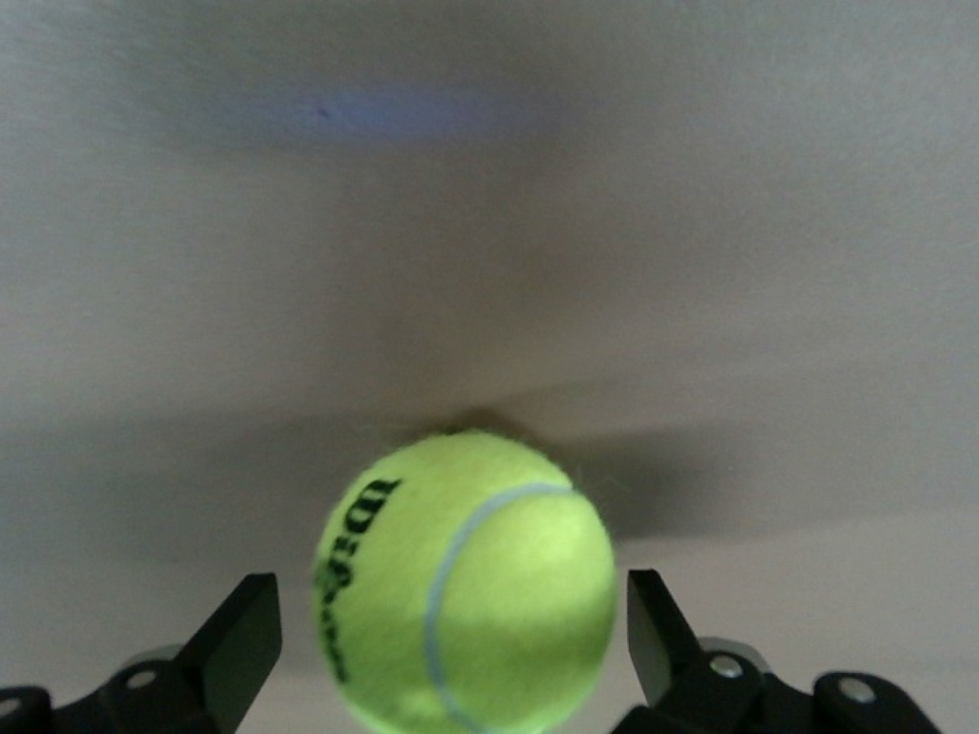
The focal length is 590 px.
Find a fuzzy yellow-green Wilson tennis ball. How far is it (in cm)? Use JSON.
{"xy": [464, 600], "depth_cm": 11.6}
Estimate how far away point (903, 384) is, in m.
0.142
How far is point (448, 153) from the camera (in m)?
0.116
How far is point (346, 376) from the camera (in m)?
0.147
